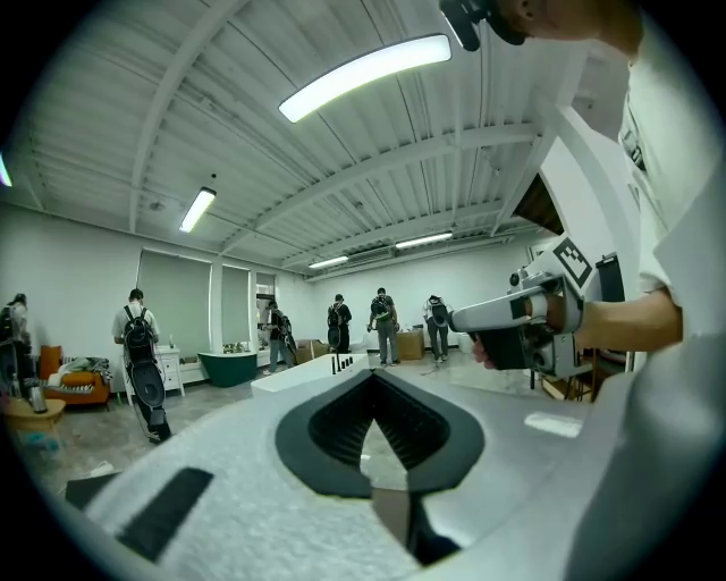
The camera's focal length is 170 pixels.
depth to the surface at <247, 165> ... 1.48 m
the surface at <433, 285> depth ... 4.49 m
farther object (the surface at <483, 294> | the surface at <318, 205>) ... the surface at <483, 294>
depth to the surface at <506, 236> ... 3.42 m
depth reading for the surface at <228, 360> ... 2.50 m
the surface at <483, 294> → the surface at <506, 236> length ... 1.57 m
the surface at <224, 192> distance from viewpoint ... 1.76 m
